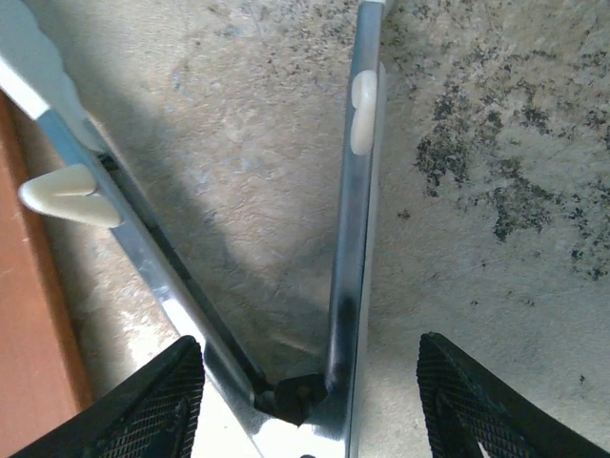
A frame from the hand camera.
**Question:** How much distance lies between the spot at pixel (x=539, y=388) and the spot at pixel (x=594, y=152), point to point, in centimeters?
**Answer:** 7.0 cm

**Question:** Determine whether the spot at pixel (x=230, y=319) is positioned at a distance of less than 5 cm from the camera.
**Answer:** No

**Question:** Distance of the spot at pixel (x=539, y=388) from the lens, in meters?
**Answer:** 0.107 m

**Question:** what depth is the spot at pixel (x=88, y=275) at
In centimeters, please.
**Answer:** 12.6 cm

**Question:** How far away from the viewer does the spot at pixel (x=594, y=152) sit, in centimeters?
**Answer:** 10.5 cm

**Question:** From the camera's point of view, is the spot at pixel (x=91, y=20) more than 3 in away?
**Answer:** Yes

